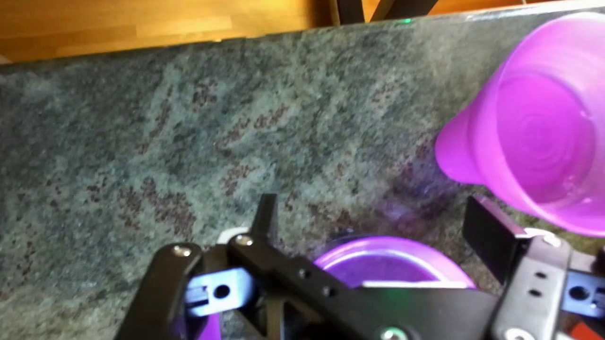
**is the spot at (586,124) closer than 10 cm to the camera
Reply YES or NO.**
NO

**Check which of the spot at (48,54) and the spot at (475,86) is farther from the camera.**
The spot at (48,54)

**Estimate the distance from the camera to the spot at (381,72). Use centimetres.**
31.8 cm

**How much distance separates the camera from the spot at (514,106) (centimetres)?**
23.0 cm

